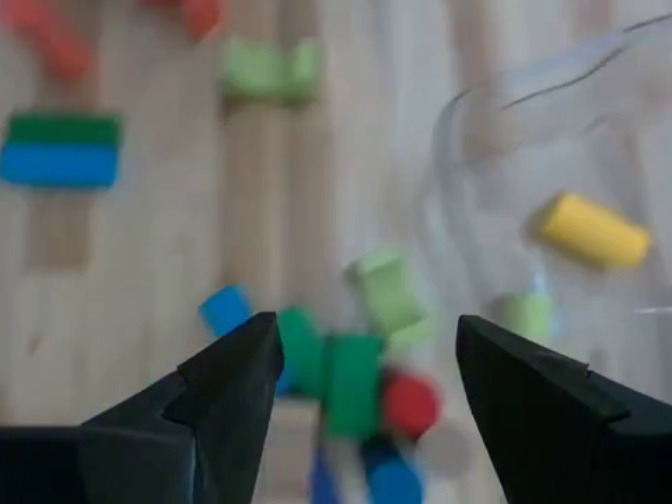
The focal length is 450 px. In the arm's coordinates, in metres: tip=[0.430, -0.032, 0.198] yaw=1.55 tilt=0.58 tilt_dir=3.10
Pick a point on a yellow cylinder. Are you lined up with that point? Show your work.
Yellow cylinder: at (583, 228)
Spot straight below the gripper: (344, 347)
Error right in the image ≈ 0.154 m
Error up in the image ≈ 0.074 m
Image right, in the arm's axes = (cos(yaw), sin(yaw)) = (cos(1.55), sin(1.55)) = (0.021, 1.000)
Image up, in the arm's axes = (-sin(yaw), cos(yaw)) = (-1.000, 0.021)
Move = error right · image right + error up · image up = 0.154 · (0.021, 1.000) + 0.074 · (-1.000, 0.021) = (-0.071, 0.156) m
New position = tip + move = (0.430, -0.032) + (-0.071, 0.156) = (0.359, 0.124) m
Length of the move = √((-0.071)² + 0.156²) = 0.171 m
Lined up (within 0.02 m)? 0.171 ≥ 0.02, so no
